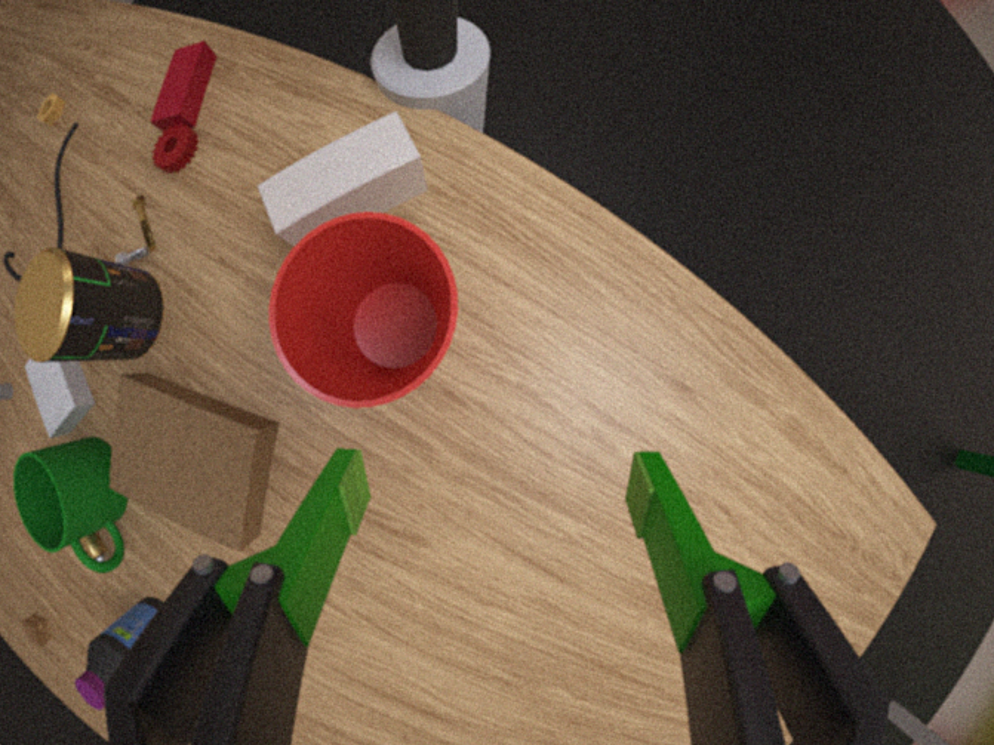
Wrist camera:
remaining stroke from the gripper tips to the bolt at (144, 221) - 19.6 cm
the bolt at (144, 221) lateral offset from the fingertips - left: 29.5 cm
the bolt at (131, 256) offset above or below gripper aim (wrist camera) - up: 6.0 cm
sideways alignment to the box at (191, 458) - left: 21.6 cm
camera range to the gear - 24.5 cm
